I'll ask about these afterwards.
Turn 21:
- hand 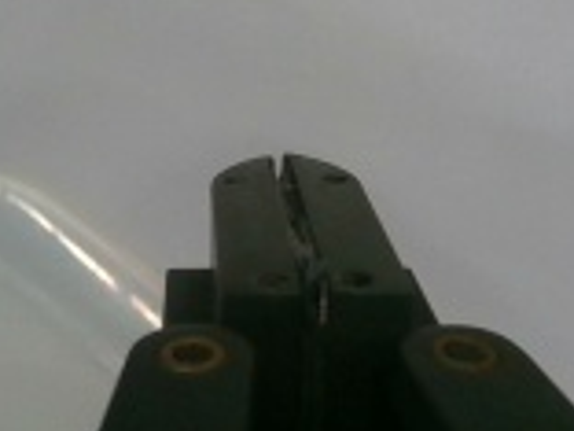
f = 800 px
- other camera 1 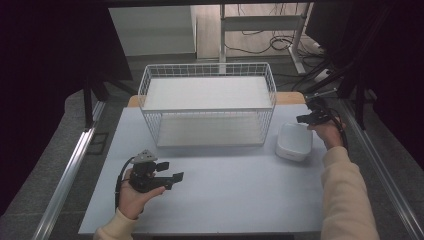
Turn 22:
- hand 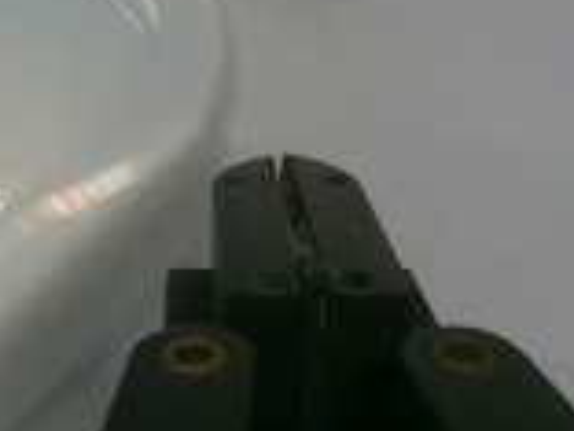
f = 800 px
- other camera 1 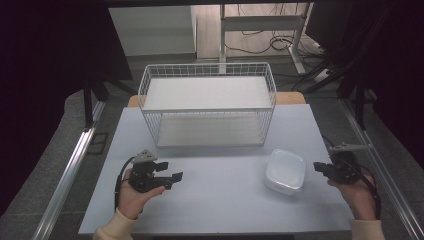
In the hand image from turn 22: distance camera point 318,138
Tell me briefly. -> 19.6 centimeters from the camera.
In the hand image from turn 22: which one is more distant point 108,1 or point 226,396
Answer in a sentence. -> The more distant is point 108,1.
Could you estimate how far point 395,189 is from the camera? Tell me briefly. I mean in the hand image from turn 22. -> Looks like 19.3 centimeters.
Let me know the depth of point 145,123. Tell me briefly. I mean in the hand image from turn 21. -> Estimated at 18.7 centimeters.
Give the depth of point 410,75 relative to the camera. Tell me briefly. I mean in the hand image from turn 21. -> Depth: 19.2 centimeters.
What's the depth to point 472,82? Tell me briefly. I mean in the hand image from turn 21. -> 19.2 centimeters from the camera.
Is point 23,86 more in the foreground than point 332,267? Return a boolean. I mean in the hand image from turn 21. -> false
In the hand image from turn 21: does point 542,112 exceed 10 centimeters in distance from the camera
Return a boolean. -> true
